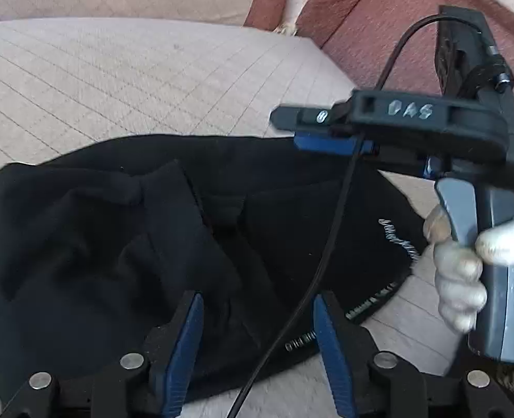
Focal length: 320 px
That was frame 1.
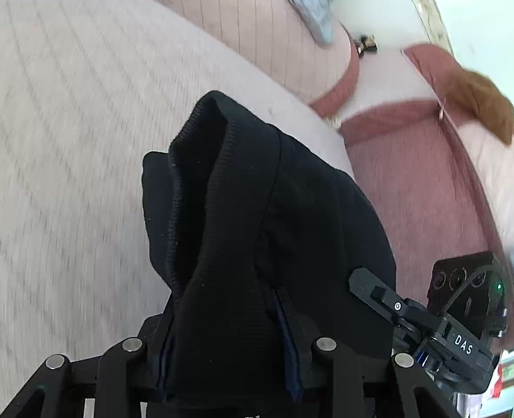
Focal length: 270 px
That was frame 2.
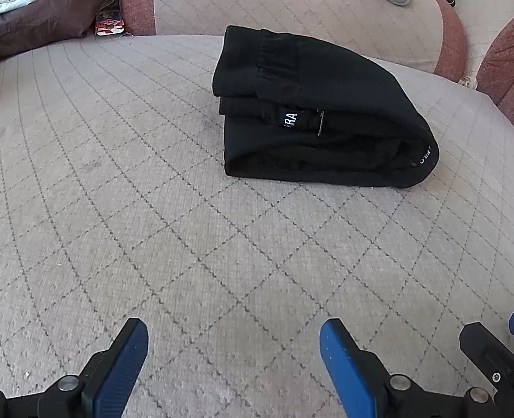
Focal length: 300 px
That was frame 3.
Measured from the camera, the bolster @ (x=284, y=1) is 478 millimeters away.
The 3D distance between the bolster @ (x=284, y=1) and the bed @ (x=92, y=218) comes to 542 millimeters.
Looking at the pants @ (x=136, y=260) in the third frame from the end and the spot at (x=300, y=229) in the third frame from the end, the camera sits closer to the pants @ (x=136, y=260) in the third frame from the end.
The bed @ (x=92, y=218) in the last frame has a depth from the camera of 180 millimeters.
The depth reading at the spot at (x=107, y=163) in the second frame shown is 166 millimeters.
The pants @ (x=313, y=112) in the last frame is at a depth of 212 millimeters.
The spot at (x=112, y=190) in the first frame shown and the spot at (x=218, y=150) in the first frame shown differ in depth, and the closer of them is the spot at (x=112, y=190) in the first frame shown.
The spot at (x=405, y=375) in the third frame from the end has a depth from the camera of 64 millimeters.
